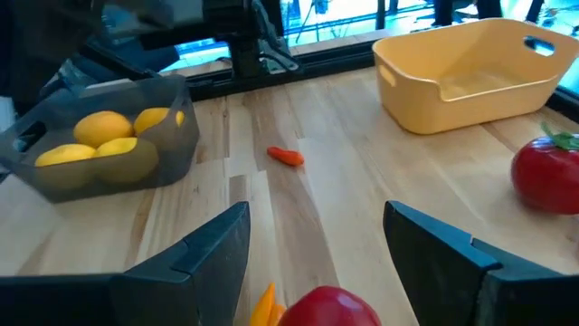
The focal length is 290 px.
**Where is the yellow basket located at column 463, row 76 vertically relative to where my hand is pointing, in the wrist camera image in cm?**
up 2.5 cm

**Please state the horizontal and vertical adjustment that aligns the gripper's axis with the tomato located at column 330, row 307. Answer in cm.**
right 0.9 cm, down 7.4 cm

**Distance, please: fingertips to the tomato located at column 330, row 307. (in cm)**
~8.0 cm

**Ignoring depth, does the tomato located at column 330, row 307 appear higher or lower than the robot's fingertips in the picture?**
lower

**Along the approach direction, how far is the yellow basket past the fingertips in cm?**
~36.1 cm

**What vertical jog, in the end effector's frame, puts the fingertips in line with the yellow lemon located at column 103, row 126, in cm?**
down 2.8 cm

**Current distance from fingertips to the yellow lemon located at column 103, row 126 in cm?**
~36.2 cm

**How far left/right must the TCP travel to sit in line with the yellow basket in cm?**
right 24.2 cm

